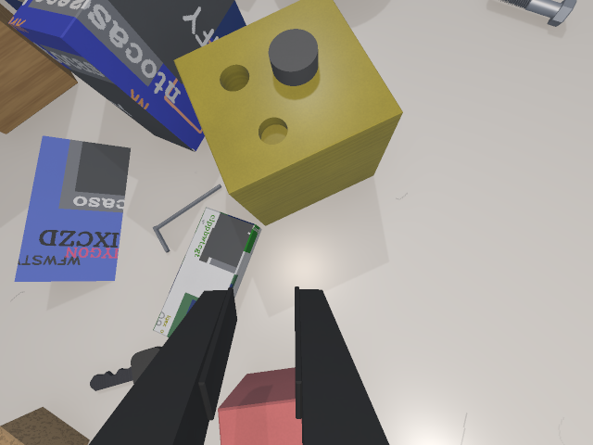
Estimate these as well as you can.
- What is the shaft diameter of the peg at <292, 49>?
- 2.0 centimetres
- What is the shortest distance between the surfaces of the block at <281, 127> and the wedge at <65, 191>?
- 7.1 centimetres
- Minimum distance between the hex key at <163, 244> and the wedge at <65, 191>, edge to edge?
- 2.4 centimetres
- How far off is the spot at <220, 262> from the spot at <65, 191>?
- 11.6 centimetres
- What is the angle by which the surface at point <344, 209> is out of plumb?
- 90 degrees
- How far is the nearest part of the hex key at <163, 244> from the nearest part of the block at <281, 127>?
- 1.6 centimetres
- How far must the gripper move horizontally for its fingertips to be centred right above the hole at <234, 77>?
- 9.4 centimetres
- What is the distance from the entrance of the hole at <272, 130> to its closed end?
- 0.5 centimetres
